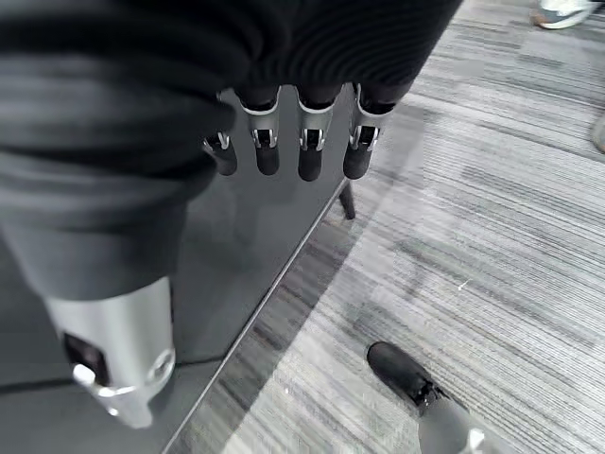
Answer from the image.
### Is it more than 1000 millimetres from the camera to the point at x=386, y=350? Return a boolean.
False

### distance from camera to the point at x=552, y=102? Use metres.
Around 0.638 metres.

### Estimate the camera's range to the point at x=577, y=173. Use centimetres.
Around 57.8 centimetres.

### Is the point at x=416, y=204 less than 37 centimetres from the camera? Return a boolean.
False

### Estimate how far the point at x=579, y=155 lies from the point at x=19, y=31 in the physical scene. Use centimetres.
Around 83.4 centimetres.

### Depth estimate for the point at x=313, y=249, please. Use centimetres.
Around 70.2 centimetres.

